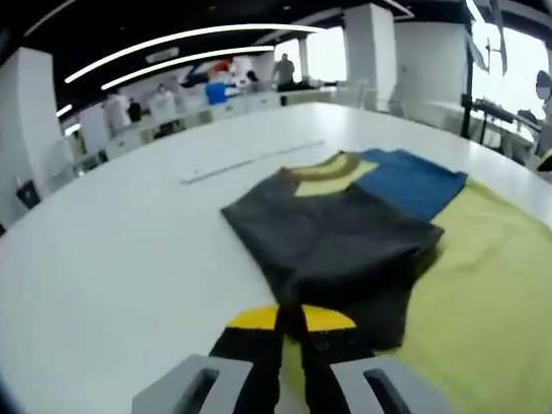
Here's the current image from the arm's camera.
Seen from the camera, the point at x=395, y=54 lies at a depth of 3165 mm.
Of the point at x=408, y=322 and the point at x=169, y=126, the camera is farther from the point at x=169, y=126.
The range from the camera to the point at x=468, y=229 is 162 mm.
Measured from the camera, the point at x=226, y=342 is 71 mm away.
